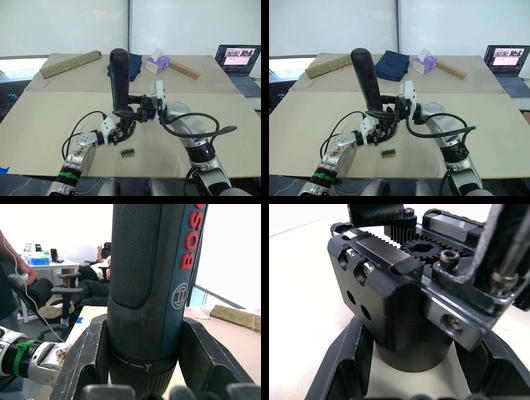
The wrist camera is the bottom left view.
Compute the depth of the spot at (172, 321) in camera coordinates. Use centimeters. The camera is 6.7 cm from the spot at (172, 321).
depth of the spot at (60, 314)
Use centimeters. I'd say 131.2 cm.
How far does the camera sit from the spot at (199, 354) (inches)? About 2.5 in from the camera.
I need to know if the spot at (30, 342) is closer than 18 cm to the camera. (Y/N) N
